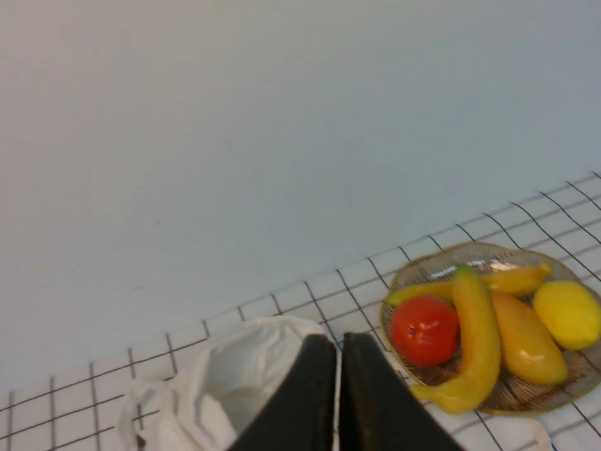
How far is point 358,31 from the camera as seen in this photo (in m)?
0.59

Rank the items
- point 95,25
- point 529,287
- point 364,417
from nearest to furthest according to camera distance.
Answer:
point 364,417
point 95,25
point 529,287

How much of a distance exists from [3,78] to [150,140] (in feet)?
0.45

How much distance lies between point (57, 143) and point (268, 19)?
0.758ft

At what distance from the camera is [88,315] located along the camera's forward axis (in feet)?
2.23

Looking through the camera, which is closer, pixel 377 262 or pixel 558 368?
pixel 558 368

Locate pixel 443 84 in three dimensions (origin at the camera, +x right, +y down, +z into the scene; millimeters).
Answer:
(169, -167, 671)

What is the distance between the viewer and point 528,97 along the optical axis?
734 millimetres

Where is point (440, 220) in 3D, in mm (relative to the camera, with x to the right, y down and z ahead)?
(198, -7, 803)

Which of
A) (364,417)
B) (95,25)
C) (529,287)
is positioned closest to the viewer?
(364,417)

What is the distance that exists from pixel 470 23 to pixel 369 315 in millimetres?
364

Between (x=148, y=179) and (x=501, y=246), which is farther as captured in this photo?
(x=501, y=246)

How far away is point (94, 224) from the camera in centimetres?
61.2

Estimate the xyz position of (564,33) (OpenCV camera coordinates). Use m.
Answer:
(0.324, -0.236, 0.696)

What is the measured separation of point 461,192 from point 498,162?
0.215ft

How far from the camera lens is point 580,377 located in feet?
1.90

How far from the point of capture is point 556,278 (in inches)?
26.74

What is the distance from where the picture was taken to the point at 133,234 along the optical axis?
0.64 m

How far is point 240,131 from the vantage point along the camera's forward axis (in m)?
0.61

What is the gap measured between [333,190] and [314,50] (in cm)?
17.9

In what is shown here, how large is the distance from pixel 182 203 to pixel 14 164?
0.17 m

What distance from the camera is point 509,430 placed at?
566 mm

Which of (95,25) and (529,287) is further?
(529,287)
